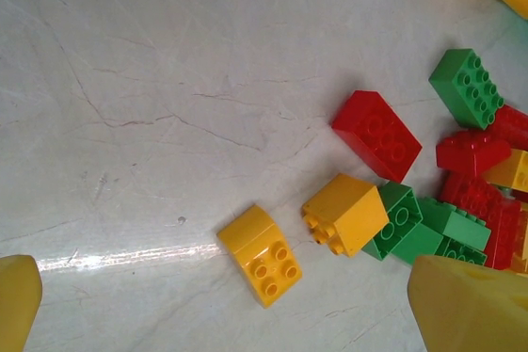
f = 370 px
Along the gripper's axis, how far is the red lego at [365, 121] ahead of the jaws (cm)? 14.5
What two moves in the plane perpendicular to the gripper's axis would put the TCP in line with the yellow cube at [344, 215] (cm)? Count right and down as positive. (7.5, 6.9)
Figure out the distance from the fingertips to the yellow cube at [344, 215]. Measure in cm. 15.2
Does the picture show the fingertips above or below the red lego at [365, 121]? below
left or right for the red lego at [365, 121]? right
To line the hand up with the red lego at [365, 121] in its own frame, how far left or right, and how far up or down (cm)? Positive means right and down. (9.0, 2.1)
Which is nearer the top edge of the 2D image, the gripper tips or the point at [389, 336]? the gripper tips
